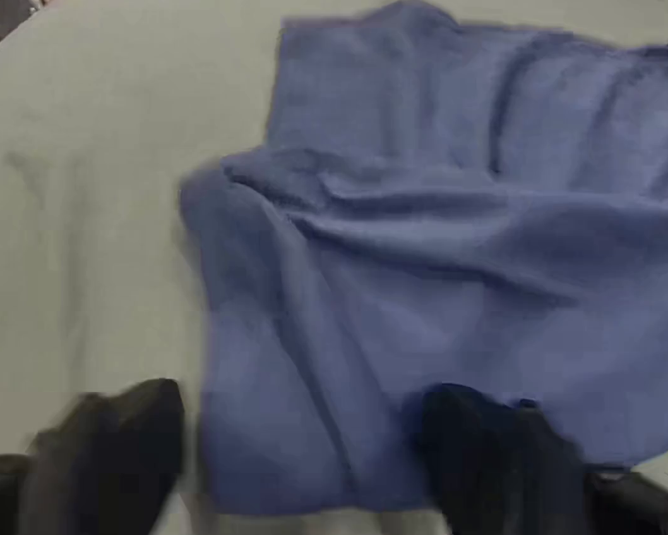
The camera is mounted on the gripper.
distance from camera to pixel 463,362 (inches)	5
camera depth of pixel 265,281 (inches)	5
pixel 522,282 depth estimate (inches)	5
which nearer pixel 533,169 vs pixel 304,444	pixel 304,444
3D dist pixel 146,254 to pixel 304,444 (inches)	4
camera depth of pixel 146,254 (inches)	6
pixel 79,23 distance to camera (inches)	15
